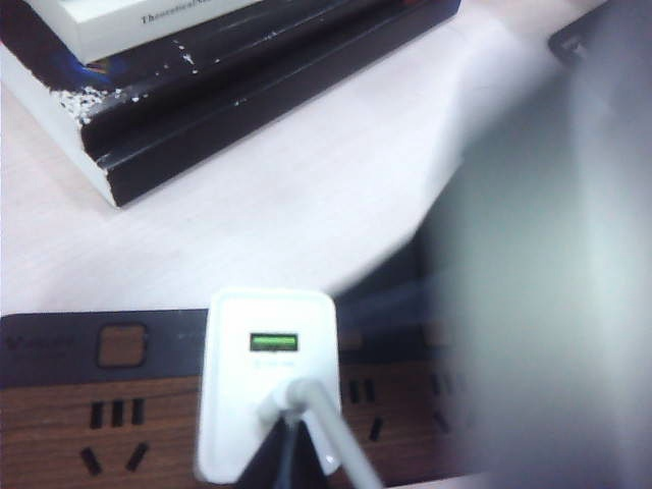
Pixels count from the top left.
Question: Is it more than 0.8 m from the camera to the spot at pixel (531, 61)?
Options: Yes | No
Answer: No

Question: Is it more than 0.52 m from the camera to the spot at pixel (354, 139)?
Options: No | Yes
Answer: No

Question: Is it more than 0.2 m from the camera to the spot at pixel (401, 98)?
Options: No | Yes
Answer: Yes

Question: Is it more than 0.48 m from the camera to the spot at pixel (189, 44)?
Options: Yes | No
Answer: No

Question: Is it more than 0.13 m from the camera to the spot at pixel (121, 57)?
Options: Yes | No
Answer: Yes

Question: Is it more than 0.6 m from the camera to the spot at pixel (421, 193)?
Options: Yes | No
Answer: No

